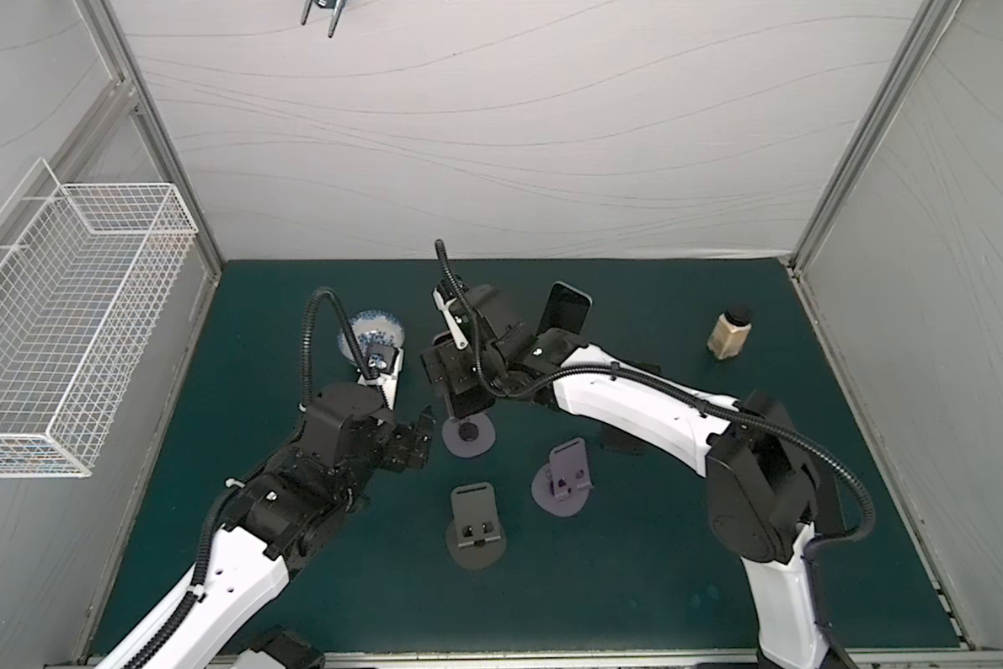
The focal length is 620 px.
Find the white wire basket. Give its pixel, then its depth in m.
(23, 362), 0.694 m
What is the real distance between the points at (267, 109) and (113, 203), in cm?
31.7
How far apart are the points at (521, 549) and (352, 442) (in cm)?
40.9
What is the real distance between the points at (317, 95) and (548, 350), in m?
0.610
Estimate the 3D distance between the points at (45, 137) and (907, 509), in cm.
134.4
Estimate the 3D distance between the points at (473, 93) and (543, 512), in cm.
65.7
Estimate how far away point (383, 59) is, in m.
0.940
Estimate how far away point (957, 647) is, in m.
0.806
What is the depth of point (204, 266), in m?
1.243
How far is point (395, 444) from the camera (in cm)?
69.4
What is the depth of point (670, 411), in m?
0.573
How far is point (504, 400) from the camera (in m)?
0.666
